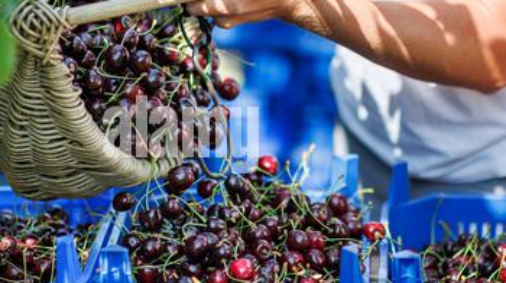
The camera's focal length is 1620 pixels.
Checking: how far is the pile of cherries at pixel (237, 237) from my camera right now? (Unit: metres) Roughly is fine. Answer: 1.77 m
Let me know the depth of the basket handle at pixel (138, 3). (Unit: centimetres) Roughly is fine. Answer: 163 cm
